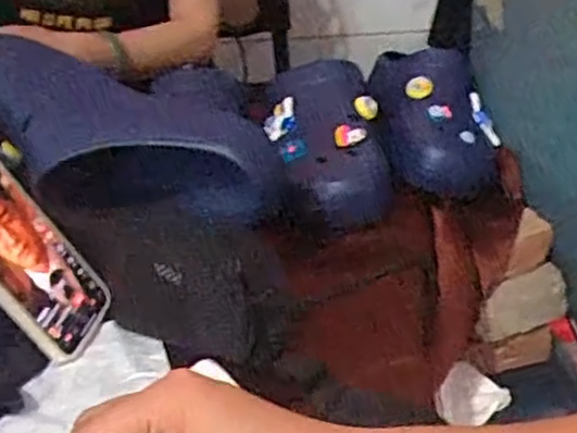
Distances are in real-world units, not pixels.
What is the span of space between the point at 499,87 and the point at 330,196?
0.23m

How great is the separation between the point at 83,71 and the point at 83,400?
27.2cm

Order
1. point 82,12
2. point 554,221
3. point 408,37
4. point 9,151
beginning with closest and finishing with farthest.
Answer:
point 9,151, point 554,221, point 82,12, point 408,37

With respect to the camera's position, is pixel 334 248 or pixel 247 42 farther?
pixel 247 42

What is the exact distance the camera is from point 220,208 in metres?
0.62

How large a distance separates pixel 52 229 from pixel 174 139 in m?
0.12

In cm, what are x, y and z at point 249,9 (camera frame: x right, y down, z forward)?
(-7.5, -39.5, 143.7)

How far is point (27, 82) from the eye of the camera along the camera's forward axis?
0.59 metres

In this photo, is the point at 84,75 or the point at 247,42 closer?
the point at 84,75

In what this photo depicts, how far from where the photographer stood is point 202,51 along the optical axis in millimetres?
1091

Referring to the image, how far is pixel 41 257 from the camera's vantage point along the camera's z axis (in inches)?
21.96

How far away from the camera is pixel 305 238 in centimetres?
64.3

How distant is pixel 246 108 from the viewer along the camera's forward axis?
730mm

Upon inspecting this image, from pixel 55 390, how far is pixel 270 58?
110.6 cm

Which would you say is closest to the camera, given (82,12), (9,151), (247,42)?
(9,151)

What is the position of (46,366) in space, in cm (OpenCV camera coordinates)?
(-17.5, 10.8, 53.6)

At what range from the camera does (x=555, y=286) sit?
28.16 inches

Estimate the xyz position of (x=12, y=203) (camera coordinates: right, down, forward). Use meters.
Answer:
(-0.206, -0.009, 0.554)

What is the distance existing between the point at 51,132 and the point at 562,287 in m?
0.48

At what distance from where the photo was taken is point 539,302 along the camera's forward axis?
715 millimetres

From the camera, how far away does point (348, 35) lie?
5.590 feet

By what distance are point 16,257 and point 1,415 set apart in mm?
112

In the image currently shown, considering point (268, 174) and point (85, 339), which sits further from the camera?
point (268, 174)
